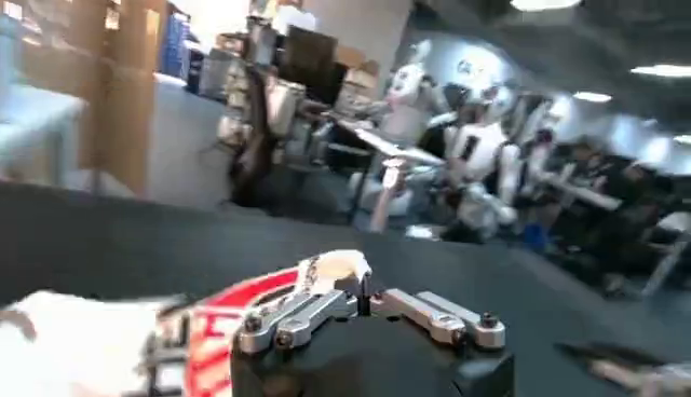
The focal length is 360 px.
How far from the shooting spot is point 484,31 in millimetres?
5809

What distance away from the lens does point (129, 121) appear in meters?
2.042

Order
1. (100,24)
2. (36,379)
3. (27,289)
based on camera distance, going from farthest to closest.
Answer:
1. (100,24)
2. (27,289)
3. (36,379)

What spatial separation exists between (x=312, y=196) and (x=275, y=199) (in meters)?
0.182

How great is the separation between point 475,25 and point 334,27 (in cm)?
233.3

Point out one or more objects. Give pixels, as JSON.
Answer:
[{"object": "white T-shirt", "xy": [337, 262]}]

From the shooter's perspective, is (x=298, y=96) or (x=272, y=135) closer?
(x=272, y=135)

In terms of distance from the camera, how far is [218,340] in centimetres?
35.5

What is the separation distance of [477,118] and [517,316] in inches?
69.95

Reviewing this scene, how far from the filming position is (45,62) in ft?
5.627

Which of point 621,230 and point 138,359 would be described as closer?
point 138,359

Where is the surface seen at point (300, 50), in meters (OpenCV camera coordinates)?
(-0.267, -0.941, 2.245)

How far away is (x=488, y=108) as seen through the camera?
204.2 centimetres

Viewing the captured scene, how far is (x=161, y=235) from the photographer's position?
495 millimetres

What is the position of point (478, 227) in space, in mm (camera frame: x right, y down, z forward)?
(856, 177, 2241)

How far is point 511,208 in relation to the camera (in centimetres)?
200.0

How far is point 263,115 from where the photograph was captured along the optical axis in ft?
5.197

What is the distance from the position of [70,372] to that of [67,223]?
24.4 cm
